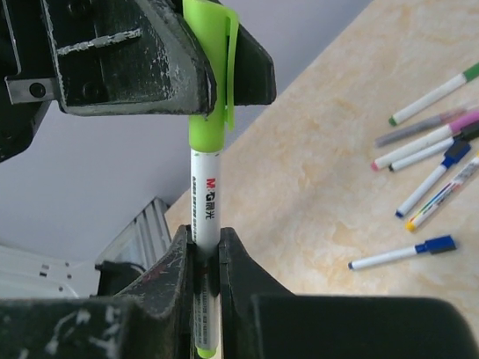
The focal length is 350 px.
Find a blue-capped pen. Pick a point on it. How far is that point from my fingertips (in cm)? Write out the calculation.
Where the fingertips would meet: pixel (211, 236), depth ≈ 14.9 cm
Blue-capped pen: pixel (460, 149), depth ≈ 35.9 cm
Forward = object depth - fingertip depth = 35.9 - 14.9 = 21.0 cm
Right of the fingertips ≈ 25.6 cm
Down from the fingertips ≈ -6.3 cm
Straight-line distance = √(forward² + right² + down²) = √(21.0² + 25.6² + (-6.3)²) = 33.7 cm
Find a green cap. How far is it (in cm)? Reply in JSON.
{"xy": [214, 23], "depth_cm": 8.7}
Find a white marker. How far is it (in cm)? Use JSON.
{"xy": [452, 128], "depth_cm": 37.7}
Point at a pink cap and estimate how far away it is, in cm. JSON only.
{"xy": [469, 118], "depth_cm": 36.9}
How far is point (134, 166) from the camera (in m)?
0.720
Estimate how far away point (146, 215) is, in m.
0.761
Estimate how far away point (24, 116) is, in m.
0.223
